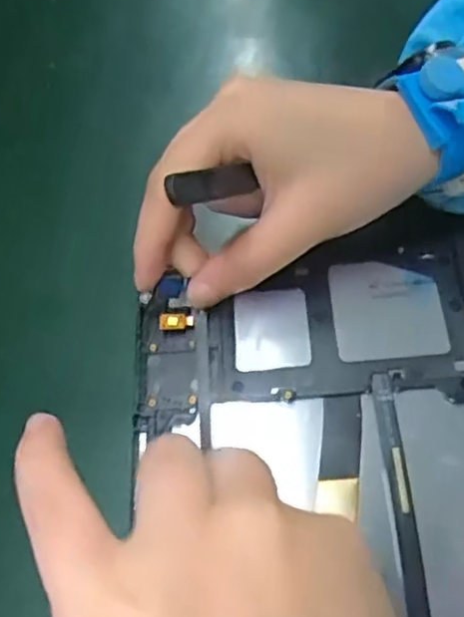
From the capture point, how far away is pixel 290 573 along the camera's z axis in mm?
138

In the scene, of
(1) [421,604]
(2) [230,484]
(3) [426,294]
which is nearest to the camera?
(2) [230,484]

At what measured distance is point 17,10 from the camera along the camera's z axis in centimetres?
37.9

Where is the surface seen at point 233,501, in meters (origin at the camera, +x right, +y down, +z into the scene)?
(0.001, 0.042, 0.151)

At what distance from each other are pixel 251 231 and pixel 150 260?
3.8cm

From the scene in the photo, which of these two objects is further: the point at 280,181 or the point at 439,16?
the point at 439,16

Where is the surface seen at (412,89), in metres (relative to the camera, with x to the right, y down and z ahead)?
(0.064, -0.078, 0.229)

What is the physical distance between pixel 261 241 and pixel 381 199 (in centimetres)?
4.5

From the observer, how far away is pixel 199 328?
0.254m

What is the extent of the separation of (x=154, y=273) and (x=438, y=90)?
0.391ft

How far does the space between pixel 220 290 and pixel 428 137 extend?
3.64 inches

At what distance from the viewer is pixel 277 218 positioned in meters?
0.232

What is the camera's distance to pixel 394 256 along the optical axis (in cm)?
26.2

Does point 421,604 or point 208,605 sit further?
point 421,604

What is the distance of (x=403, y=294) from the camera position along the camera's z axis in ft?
0.839

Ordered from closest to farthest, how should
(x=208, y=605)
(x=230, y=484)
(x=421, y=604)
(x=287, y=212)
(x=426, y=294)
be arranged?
(x=208, y=605), (x=230, y=484), (x=421, y=604), (x=287, y=212), (x=426, y=294)

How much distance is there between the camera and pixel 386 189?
0.760 ft

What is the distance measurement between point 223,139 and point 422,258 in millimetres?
96

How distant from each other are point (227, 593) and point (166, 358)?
126 mm

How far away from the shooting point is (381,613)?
145 millimetres

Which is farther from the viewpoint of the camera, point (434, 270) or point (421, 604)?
point (434, 270)

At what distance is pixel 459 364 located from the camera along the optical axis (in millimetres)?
241

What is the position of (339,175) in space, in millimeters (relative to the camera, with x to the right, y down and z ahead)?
(37, -46, 225)
